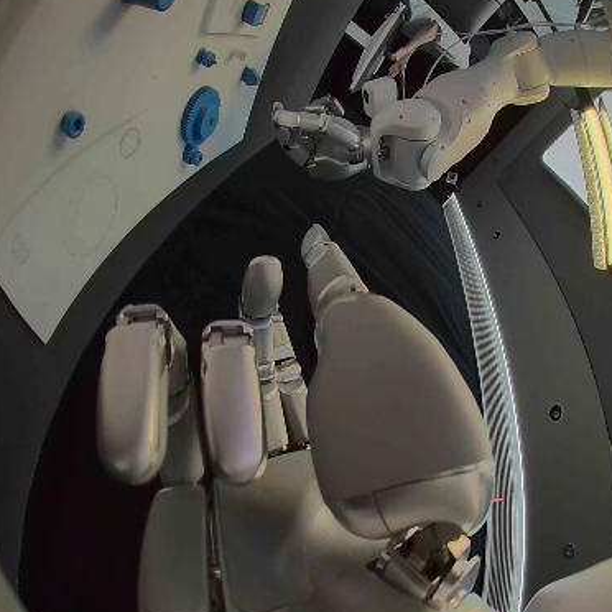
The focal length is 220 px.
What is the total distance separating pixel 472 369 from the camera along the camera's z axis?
4.288 feet

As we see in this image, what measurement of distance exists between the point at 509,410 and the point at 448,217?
2.087 m

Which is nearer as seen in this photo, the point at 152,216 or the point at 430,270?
the point at 152,216

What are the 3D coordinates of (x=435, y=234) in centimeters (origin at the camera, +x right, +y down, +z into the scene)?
(126.9, -58.7, 192.8)

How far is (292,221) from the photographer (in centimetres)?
102.5

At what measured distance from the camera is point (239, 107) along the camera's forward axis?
0.296m

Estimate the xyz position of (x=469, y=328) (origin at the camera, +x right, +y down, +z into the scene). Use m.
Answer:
(1.354, 0.136, 1.521)

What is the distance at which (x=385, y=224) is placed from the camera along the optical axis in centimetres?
150.0

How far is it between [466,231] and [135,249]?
270.2 cm

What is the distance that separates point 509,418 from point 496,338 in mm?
516

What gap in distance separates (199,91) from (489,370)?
72.09 inches

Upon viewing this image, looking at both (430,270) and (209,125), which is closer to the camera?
(209,125)

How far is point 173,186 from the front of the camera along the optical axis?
256 mm

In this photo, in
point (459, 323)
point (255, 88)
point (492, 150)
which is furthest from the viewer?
point (492, 150)

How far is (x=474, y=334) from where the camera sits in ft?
4.743

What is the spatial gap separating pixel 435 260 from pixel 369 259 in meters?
0.866

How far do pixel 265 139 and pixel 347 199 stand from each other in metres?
0.978

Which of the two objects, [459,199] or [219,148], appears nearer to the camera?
[219,148]

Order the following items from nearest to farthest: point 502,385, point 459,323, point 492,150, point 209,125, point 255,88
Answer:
1. point 209,125
2. point 255,88
3. point 502,385
4. point 459,323
5. point 492,150

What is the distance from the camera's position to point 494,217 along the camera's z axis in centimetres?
166.0

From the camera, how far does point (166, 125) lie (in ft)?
0.596

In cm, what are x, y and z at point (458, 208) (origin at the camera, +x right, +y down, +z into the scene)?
(186.7, -100.8, 225.8)

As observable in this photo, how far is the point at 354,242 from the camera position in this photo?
122.4 cm
